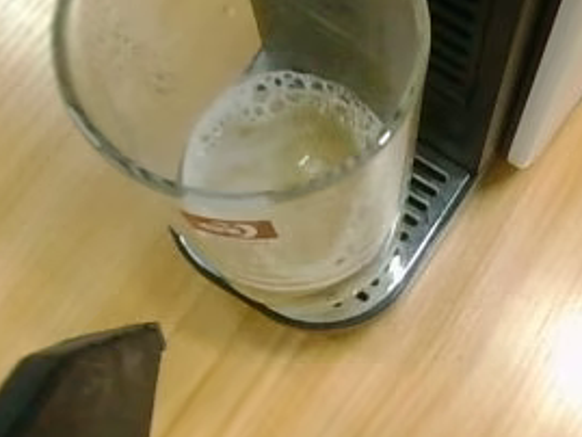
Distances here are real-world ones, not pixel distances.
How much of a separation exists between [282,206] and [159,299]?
0.399ft

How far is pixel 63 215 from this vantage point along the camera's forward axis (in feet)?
0.838

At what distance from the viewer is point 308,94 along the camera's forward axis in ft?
0.639

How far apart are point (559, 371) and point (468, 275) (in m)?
0.047

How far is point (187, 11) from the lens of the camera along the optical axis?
6.85 inches

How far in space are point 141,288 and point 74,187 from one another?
1.84 inches

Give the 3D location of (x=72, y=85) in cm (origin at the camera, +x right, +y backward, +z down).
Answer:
(-4.0, -14.1, -2.4)

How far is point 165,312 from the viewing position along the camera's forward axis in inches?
9.27

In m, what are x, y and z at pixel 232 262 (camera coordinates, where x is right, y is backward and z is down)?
(-0.014, -0.163, 0.011)

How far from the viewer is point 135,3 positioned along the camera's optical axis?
0.161m

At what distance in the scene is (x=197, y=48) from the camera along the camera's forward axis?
0.184 metres

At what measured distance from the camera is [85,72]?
14.8 centimetres

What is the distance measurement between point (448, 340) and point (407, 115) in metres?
0.111

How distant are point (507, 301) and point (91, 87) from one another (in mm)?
146

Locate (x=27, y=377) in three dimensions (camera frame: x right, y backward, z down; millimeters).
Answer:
(-36, -92, 22)

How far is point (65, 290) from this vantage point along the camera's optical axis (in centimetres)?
24.3

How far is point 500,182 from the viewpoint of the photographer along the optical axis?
23.9 centimetres

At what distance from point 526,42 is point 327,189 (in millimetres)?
74
